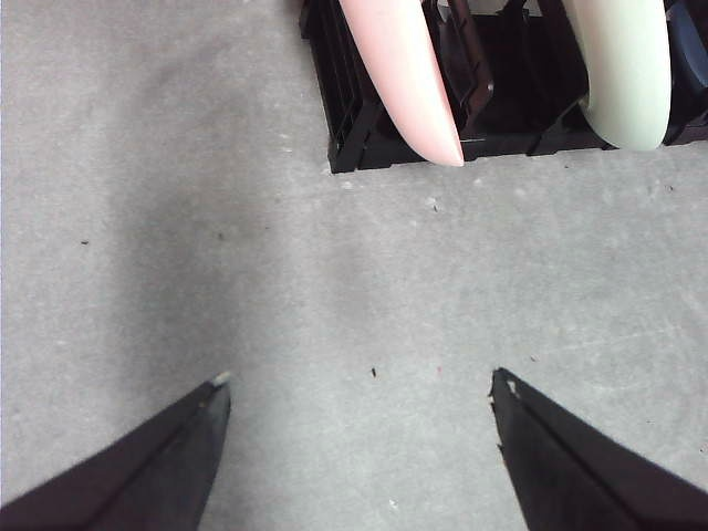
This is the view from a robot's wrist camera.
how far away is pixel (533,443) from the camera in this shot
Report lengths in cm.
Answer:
Somewhere near 9.6 cm.
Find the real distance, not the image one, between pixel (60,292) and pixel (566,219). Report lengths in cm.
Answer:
I'd say 34.0 cm.
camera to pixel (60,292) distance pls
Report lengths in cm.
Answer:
27.6 cm, roughly.
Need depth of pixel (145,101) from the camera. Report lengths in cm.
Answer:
Depth: 32.1 cm.
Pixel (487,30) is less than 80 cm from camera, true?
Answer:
yep
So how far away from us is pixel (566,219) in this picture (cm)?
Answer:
Close to 38.2 cm.
